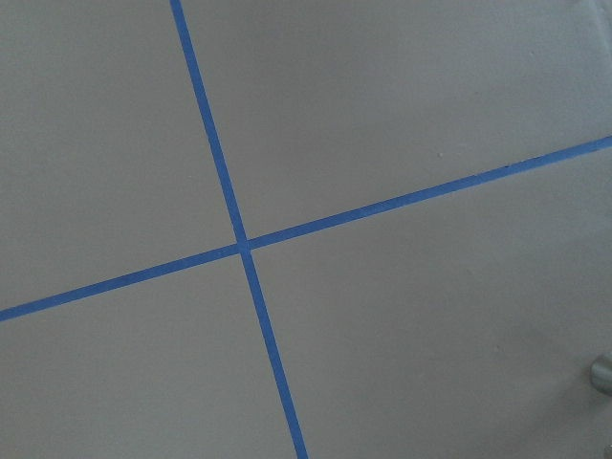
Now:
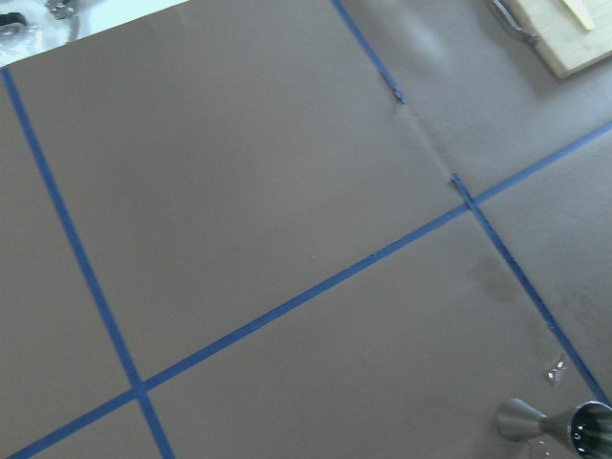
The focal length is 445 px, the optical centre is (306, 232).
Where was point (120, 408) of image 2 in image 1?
[223, 259]
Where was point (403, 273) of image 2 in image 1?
[536, 195]
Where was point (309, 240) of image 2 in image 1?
[442, 135]
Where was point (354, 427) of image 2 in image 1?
[441, 334]
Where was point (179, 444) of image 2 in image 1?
[272, 304]
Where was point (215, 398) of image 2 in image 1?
[313, 272]
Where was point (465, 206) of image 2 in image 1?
out of view
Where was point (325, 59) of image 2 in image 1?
out of view
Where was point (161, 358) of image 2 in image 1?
[268, 221]
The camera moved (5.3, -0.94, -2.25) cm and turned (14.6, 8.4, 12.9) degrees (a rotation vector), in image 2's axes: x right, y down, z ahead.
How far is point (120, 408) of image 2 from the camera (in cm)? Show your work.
Same point in image 1: (223, 259)
Lens distortion: small
Without the rotation = (223, 259) rotated by (-14.6, -8.4, -12.9) degrees = (169, 408)
Shift in x = 169 - 120 = 49 px
Pixels from centre = 169 - 306 = -137 px
Depth = (focal length · move right - pixels from centre · move ahead) / shift = (445 · 5.3 - (-137) · (-2.25)) / 49 = (2358.5 - 308.25) / 49 = 2050.25 / 49 = 41.8 cm
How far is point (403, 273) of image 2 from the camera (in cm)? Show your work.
Same point in image 1: (536, 195)
Lens distortion: small
Without the rotation = (536, 195) rotated by (-14.6, -8.4, -12.9) degrees = (458, 267)
Shift in x = 458 - 403 = 55 px
Pixels from centre = 458 - 306 = 152 px
Depth = (focal length · move right - pixels from centre · move ahead) / shift = (445 · 5.3 - 152 · (-2.25)) / 55 = (2358.5 - (-342)) / 55 = 2700.5 / 55 = 49.1 cm
